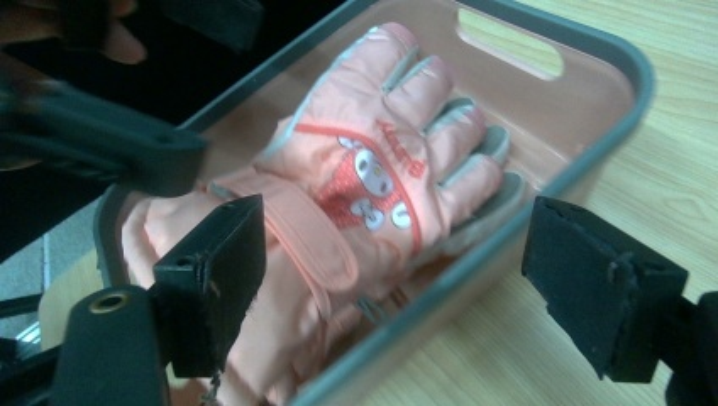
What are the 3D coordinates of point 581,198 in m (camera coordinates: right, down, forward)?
(0.128, -0.002, 0.211)

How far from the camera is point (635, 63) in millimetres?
157

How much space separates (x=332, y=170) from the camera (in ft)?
0.538

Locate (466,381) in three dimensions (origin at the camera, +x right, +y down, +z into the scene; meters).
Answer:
(0.058, 0.096, 0.196)

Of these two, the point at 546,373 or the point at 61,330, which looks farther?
the point at 61,330

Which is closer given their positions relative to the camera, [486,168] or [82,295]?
[486,168]

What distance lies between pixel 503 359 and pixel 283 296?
13.1 centimetres

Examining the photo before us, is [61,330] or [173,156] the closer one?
[173,156]

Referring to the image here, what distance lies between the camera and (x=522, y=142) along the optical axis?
252mm

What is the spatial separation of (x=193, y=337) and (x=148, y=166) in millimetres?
57

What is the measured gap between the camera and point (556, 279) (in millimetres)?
85

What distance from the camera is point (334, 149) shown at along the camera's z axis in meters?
0.165

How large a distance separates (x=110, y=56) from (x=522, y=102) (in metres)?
0.234

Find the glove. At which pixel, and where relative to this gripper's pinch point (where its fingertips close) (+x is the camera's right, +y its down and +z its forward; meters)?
(373,161), offset (-0.002, -0.025, 0.053)

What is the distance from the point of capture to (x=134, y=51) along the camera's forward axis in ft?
0.575

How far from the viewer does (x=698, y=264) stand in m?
0.189

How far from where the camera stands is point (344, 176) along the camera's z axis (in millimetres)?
163
